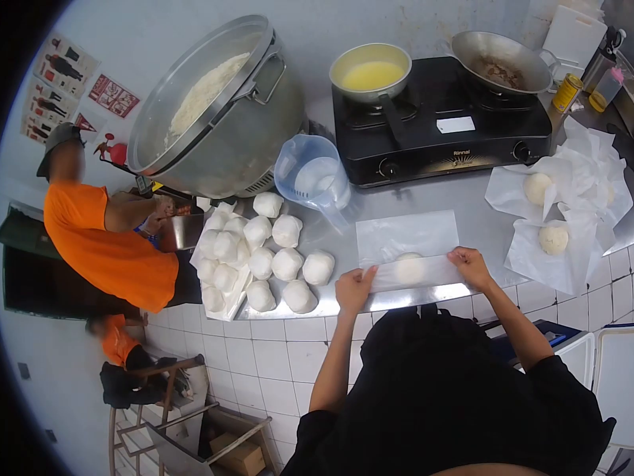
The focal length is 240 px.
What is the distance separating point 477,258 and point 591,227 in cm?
35.3

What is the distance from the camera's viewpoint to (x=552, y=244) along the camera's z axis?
1.249 ft

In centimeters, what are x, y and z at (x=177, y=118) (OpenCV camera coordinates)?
(-45.3, -35.9, 59.8)

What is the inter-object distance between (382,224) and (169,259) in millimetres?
788

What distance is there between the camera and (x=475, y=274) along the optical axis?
1.352ft

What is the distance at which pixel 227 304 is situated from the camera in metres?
0.708

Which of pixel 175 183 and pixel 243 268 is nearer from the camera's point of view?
pixel 175 183

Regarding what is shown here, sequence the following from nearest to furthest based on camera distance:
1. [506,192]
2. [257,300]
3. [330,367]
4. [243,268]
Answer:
[330,367], [506,192], [257,300], [243,268]

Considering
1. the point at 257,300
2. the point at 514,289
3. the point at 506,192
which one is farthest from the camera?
the point at 514,289

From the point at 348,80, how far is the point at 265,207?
1.360ft

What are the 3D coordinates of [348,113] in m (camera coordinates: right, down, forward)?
(0.070, -0.318, 0.561)

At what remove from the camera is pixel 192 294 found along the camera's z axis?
97.9 centimetres

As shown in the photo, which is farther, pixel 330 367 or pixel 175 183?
pixel 175 183

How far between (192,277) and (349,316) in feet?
2.624

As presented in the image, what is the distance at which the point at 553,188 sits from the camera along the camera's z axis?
0.371 m

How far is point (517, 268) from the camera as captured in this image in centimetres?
42.9

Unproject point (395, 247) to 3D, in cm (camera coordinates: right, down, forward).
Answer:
(18.8, 2.3, 56.3)

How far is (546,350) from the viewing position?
0.240m

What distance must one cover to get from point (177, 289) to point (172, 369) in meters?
1.174

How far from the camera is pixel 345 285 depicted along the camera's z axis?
1.720 feet

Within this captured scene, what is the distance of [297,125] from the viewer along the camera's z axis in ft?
1.889

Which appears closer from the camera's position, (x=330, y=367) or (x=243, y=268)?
(x=330, y=367)

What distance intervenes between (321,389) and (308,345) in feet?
3.697
